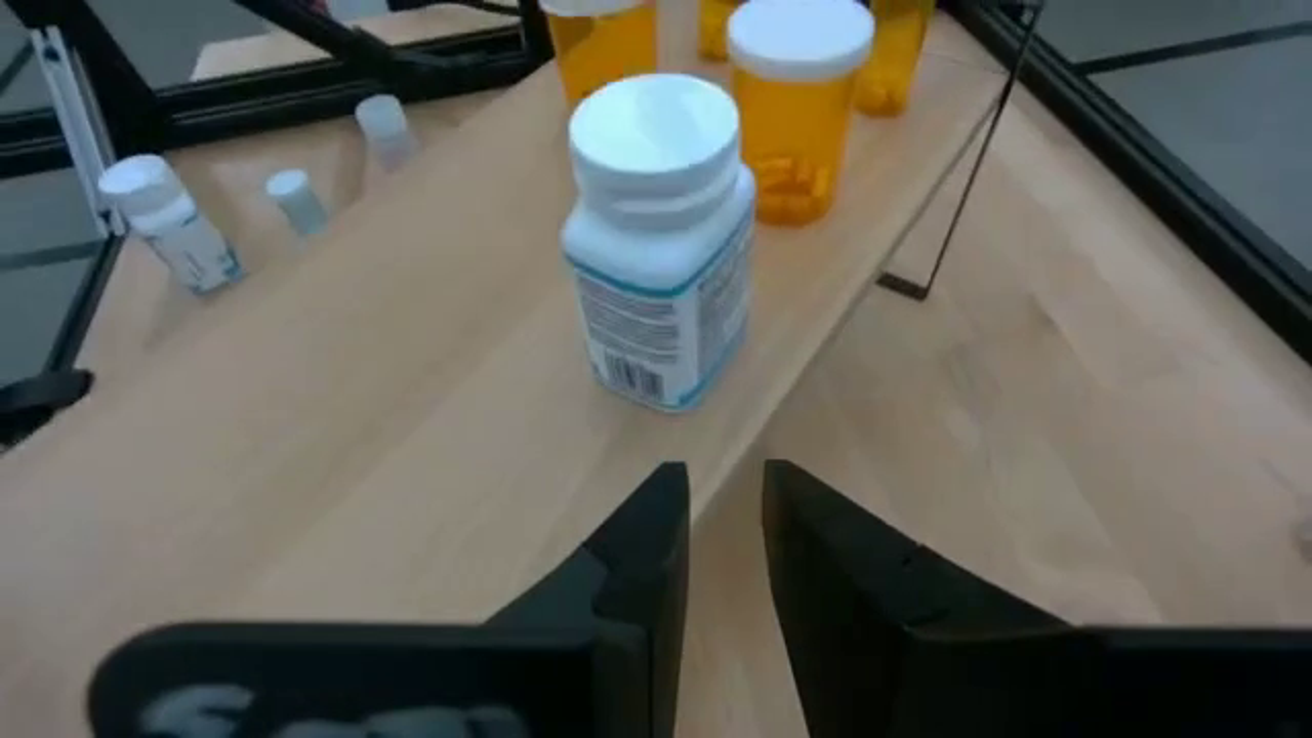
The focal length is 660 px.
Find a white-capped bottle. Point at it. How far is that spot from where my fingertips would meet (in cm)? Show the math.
Where the fingertips would meet: pixel (722, 485), depth: about 10.9 cm
White-capped bottle: pixel (144, 187), depth: about 40.1 cm
Ahead = object depth - fingertip depth = 40.1 - 10.9 = 29.2 cm
Right of the fingertips: about -32.6 cm
Down from the fingertips: about -13.2 cm
Total distance = sqrt(ahead^2 + right^2 + down^2) = sqrt(29.2^2 + (-32.6)^2 + (-13.2)^2) = 45.7 cm
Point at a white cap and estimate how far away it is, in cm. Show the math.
Location: (800, 39)
Edge pixels: (728, 41), (872, 41)
Span in the image = 872 - 728 = 144 px
Physical span: about 4.2 cm
Depth = focal length * physical span / span in the image = 660 * 4.2 / 144 = 19.2 cm
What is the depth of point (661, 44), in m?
0.330
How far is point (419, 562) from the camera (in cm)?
17.7
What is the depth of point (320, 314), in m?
0.235
